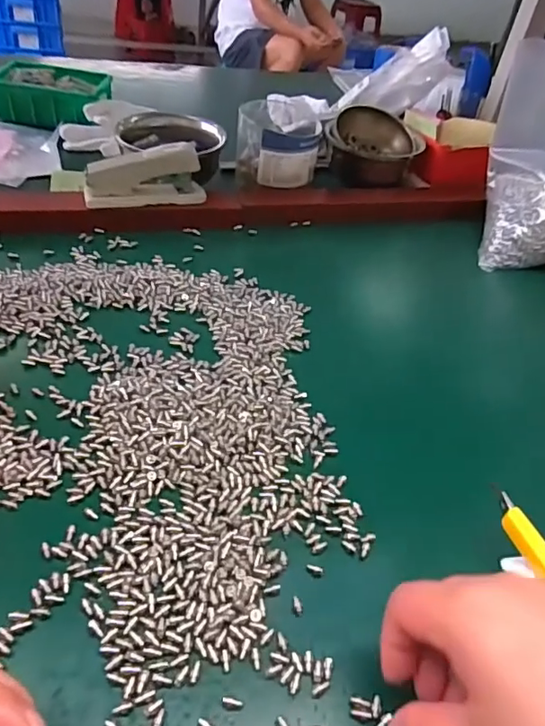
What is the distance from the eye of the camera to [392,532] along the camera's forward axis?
2.718 feet

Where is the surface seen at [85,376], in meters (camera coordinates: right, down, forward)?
(-0.143, 0.010, 0.403)

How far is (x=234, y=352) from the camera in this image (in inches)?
17.25

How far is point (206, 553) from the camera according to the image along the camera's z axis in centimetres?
30.8

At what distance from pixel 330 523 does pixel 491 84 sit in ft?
2.219

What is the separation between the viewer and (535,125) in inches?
22.19

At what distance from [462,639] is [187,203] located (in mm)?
495

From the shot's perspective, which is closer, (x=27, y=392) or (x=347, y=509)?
(x=347, y=509)

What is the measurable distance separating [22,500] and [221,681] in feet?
0.523

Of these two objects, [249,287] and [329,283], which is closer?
[249,287]

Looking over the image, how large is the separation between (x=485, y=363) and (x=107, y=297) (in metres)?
0.501

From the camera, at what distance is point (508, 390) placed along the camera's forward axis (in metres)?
0.689

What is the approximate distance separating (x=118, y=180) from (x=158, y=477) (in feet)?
1.084

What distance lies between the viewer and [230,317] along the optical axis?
46.8cm

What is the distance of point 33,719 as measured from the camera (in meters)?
0.180

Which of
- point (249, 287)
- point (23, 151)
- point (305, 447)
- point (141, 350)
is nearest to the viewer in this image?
point (305, 447)

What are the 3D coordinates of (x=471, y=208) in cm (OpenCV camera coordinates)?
(25.9, -20.1, 68.7)

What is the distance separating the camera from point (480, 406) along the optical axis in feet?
2.506

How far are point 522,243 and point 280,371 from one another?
0.333m

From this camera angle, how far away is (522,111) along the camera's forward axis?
56.9 cm

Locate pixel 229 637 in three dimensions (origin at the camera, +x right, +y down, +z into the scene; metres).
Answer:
(-0.022, 0.144, 0.278)

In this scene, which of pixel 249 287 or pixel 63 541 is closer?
pixel 63 541

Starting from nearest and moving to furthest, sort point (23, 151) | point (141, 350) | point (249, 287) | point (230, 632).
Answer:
point (230, 632), point (141, 350), point (249, 287), point (23, 151)
